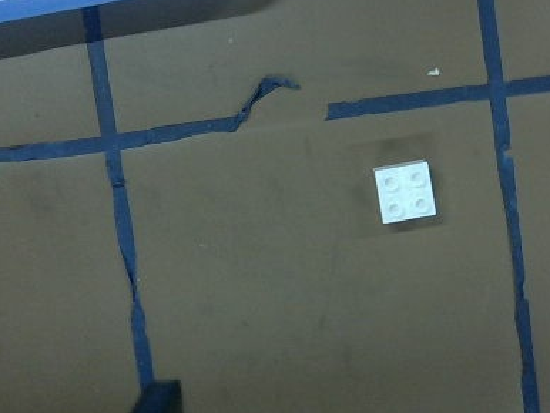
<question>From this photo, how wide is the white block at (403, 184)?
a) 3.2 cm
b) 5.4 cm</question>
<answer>a</answer>
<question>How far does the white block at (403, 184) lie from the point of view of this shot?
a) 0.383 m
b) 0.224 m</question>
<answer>a</answer>
